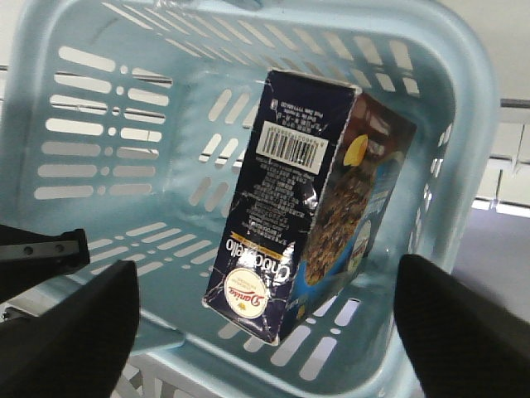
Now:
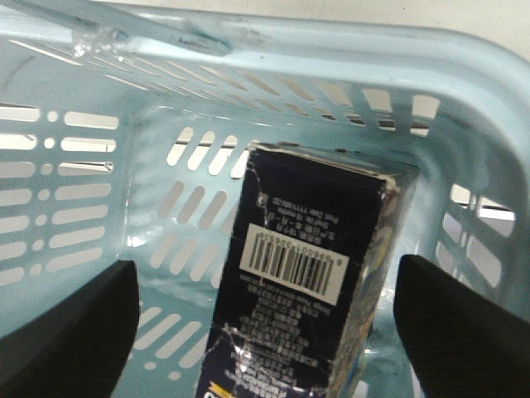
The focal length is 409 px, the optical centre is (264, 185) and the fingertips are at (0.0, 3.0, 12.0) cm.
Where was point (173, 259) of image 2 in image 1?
[208, 198]
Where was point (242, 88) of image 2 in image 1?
[271, 46]
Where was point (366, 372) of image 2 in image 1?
[360, 293]
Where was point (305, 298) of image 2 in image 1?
[298, 171]
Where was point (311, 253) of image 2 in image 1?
[304, 139]
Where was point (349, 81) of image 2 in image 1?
[342, 29]
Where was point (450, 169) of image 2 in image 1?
[438, 124]
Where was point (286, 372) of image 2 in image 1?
[282, 221]
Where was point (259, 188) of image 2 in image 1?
[272, 96]
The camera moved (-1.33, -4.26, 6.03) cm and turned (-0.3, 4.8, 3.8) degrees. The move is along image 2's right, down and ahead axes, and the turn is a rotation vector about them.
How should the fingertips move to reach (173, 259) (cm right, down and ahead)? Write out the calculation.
Same point in image 1: (208, 198)
Lens distortion: small
With the camera's turn undone = (208, 198) rotated by (0.3, -4.8, -3.8) degrees = (174, 201)
Shift in y = 201 - 259 = -58 px
Pixels from centre = 201 - 185 = 16 px
Depth = (focal length × move down - pixels from centre × move ahead) / shift = (409 × (-4.26) - 16 × 6.03) / (-58) = (-1742.34 - 96.48) / (-58) = -1838.82 / (-58) = 31.7 cm
Right of the camera = (x - centre x) × depth / focal length = (173 - 264) × 31.7 / 409 = -7.1 cm
Down from the camera = (y - centre y) × depth / focal length = (259 - 185) × 31.7 / 409 = 5.7 cm
From the fingertips = (right, down, depth) - fingertips = (-7.1, 5.7, 31.7) - (0.0, 3.0, 12.0) = (-7.1, 2.7, 19.7) cm
Would closing now pinch that exact spot? no
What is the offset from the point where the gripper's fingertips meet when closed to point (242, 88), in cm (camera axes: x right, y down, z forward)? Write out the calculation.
Same point in image 1: (271, 46)
Lens distortion: small
With the camera's turn undone = (271, 46) rotated by (0.3, -4.8, -3.8) degrees = (227, 44)
Shift in y = 44 - 88 = -44 px
Pixels from centre = 44 - 185 = -141 px
Depth = (focal length × move down - pixels from centre × move ahead) / shift = (409 × (-4.26) - (-141) × 6.03) / (-44) = (-1742.34 - (-850.23)) / (-44) = -892.11 / (-44) = 20.3 cm
Right of the camera = (x - centre x) × depth / focal length = (242 - 264) × 20.3 / 409 = -1.1 cm
Down from the camera = (y - centre y) × depth / focal length = (88 - 185) × 20.3 / 409 = -4.8 cm
From the fingertips = (right, down, depth) - fingertips = (-1.1, -4.8, 20.3) - (0.0, 3.0, 12.0) = (-1.1, -7.8, 8.3) cm
Would closing now pinch that exact spot? no
